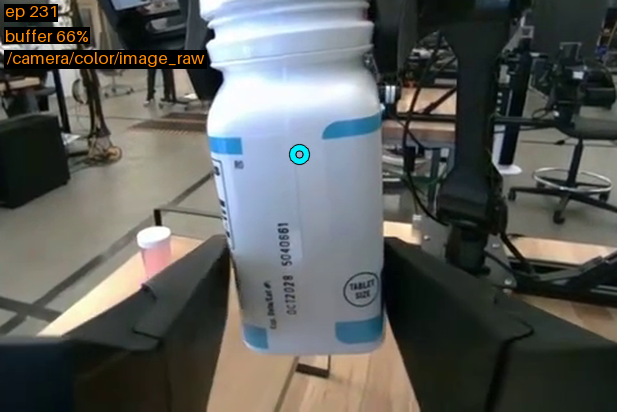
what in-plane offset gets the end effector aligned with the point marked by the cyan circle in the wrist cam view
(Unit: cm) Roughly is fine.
left 0 centimeters and up 3 centimeters
